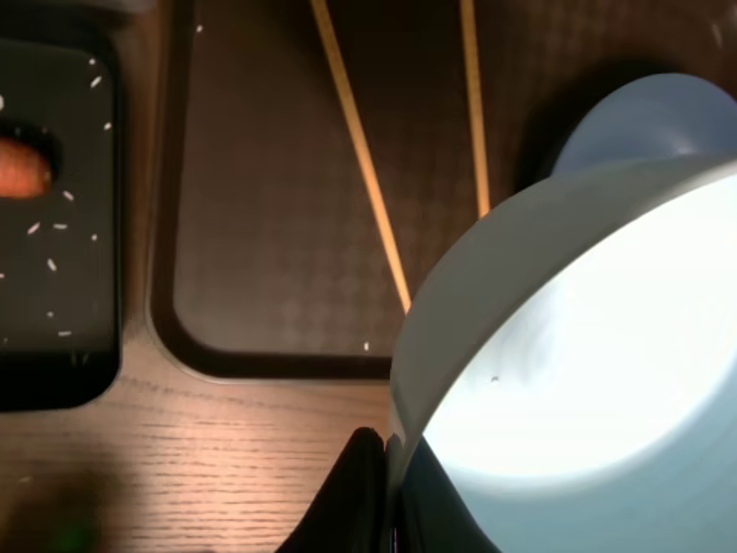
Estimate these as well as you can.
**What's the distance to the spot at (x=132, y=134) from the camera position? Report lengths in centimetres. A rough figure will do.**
That's 27 centimetres.

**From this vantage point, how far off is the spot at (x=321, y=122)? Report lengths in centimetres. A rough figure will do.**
Around 29 centimetres.

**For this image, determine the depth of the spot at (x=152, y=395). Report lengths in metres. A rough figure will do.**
Looks like 0.29 metres.

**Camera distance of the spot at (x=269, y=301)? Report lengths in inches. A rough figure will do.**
About 12 inches from the camera.

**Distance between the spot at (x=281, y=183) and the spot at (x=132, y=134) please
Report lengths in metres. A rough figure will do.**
Best guess: 0.08 metres.

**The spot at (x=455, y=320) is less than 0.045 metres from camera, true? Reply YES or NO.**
NO

